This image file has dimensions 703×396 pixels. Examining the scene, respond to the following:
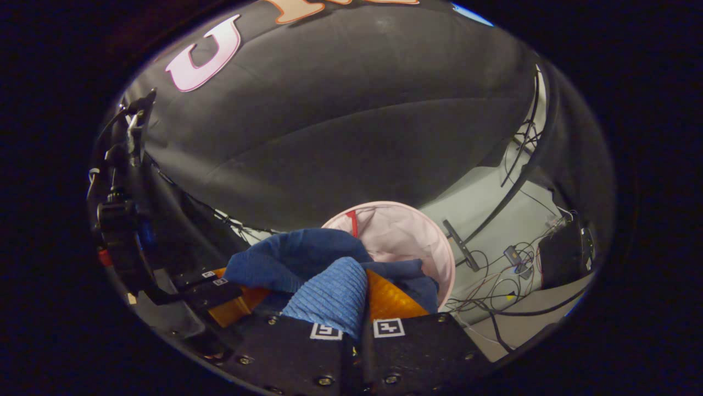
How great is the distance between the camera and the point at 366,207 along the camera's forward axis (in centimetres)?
47.7

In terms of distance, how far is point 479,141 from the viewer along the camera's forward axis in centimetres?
46.2

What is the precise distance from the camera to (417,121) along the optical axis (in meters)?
0.40

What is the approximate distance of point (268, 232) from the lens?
1095 mm

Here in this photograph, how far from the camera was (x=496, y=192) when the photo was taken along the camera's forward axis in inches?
29.67

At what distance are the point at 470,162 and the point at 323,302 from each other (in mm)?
736

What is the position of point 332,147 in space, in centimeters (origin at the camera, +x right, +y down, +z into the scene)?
(-5.9, -17.3, 46.0)

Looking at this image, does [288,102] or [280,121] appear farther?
[280,121]

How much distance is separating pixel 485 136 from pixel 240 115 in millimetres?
771

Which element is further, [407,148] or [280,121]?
[407,148]

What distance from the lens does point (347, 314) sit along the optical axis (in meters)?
0.08

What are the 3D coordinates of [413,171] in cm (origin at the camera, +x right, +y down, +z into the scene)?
(21.0, -12.3, 57.2)

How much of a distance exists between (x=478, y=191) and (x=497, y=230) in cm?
27.9

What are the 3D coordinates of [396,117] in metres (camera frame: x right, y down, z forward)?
(0.112, -0.248, 0.389)

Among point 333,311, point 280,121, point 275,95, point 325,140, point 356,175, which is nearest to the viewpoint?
point 333,311

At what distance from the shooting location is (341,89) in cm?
32.3

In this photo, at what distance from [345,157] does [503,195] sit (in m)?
0.92

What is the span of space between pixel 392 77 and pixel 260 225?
0.85 m

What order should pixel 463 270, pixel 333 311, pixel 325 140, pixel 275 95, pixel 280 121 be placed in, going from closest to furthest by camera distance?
pixel 333 311 → pixel 275 95 → pixel 280 121 → pixel 325 140 → pixel 463 270

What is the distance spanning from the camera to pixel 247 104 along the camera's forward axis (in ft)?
1.03

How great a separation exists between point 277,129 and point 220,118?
0.19 metres

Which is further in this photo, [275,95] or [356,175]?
[356,175]

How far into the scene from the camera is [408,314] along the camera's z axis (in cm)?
7.7
